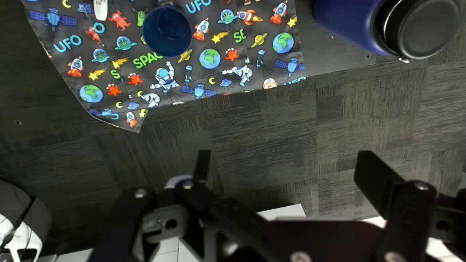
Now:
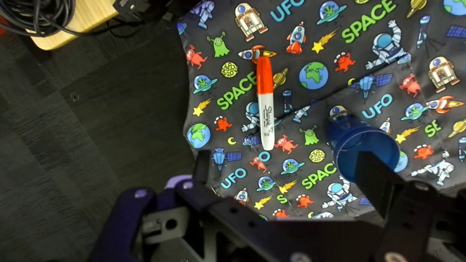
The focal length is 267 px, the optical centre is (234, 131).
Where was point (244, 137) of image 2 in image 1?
[79, 2]
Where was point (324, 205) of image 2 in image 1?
[151, 86]
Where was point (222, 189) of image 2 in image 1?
[56, 52]
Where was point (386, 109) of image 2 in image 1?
[205, 9]
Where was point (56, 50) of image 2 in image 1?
out of view
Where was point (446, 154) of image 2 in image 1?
[247, 60]
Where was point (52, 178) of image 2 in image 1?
out of view
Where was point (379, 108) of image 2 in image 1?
[199, 5]
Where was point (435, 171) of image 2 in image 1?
[240, 74]
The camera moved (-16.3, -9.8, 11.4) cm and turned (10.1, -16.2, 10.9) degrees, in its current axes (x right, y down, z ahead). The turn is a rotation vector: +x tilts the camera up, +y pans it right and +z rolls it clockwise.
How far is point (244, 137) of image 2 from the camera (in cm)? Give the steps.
Same point in image 1: (79, 2)
Lens distortion: small
Corrected for the turn = (79, 2) rotated by (-10.1, 16.2, -10.9) degrees = (159, 86)
Shift in x = 159 − 244 = -85 px
Pixels from centre = 159 − 234 = -75 px
Depth = (focal length × move right − pixels from centre × move ahead) / shift = (267 × (-16.3) − (-75) × 11.4) / (-85) = (-4352.1 − (-855)) / (-85) = -3497.1 / (-85) = 41.1 cm
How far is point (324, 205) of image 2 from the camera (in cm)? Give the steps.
Same point in image 1: (151, 86)
Lens distortion: small
Corrected for the turn = (151, 86) rotated by (-10.1, 16.2, -10.9) degrees = (227, 143)
Shift in x = 227 − 324 = -97 px
Pixels from centre = 227 − 234 = -7 px
Depth = (focal length × move right − pixels from centre × move ahead) / shift = (267 × (-16.3) − (-7) × 11.4) / (-97) = (-4352.1 − (-79.8)) / (-97) = -4272.3 / (-97) = 44.0 cm
